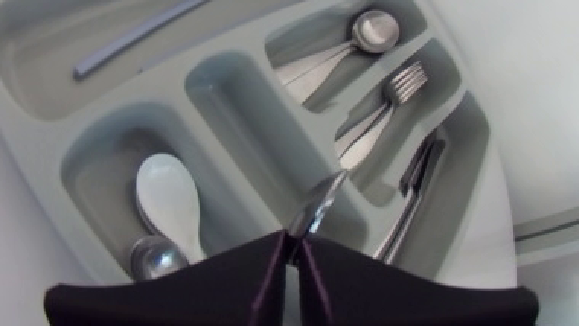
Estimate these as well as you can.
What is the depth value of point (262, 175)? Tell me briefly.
Its depth is about 7.2 inches.
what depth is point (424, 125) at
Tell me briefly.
It's roughly 11.3 inches from the lens.
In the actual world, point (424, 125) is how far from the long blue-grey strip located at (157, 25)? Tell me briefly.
roughly 8.9 inches
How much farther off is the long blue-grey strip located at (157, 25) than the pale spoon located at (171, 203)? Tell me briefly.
The long blue-grey strip located at (157, 25) is farther by 1.3 inches.
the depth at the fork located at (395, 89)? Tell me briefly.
The depth is 11.6 inches.
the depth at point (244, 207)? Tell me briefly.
5.7 inches.
